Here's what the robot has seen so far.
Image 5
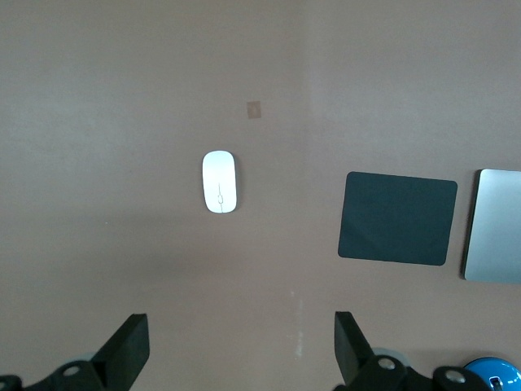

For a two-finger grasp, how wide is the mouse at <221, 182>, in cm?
That'd be about 5.9 cm.

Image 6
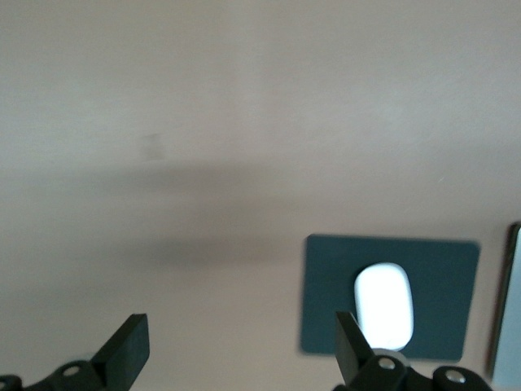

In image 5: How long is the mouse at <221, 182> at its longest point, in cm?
About 11.2 cm, I think.

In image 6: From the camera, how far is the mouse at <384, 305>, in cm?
Estimated at 36.6 cm.

